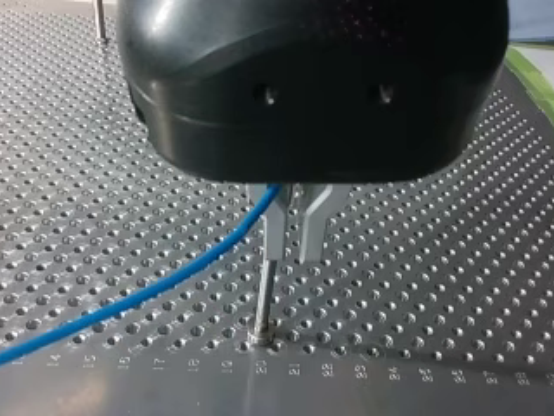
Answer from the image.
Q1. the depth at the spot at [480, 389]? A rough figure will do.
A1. About 32 cm

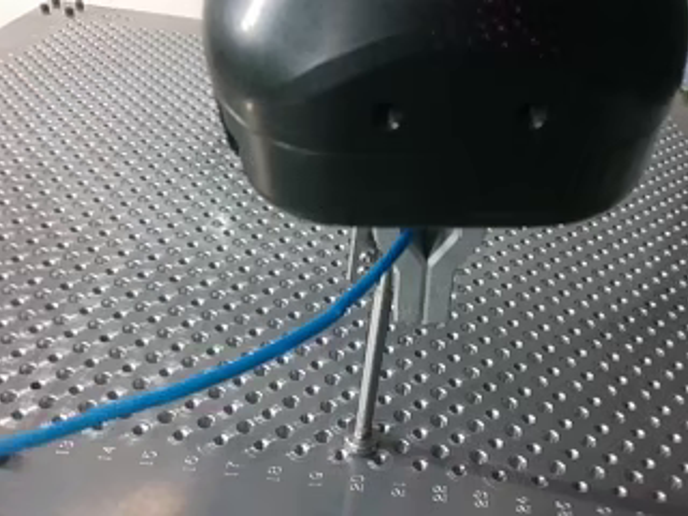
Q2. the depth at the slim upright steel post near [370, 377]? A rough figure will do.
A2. About 30 cm

